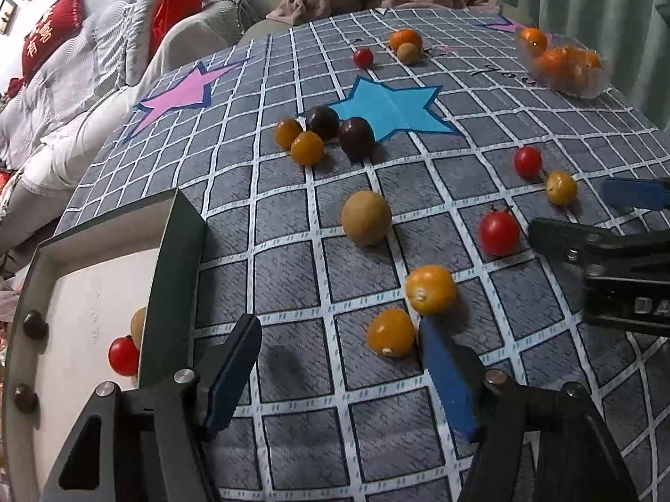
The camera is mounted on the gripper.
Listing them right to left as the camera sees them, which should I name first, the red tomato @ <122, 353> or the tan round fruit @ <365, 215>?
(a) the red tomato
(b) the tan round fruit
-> b
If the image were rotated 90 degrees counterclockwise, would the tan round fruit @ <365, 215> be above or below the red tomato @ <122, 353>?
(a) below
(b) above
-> b
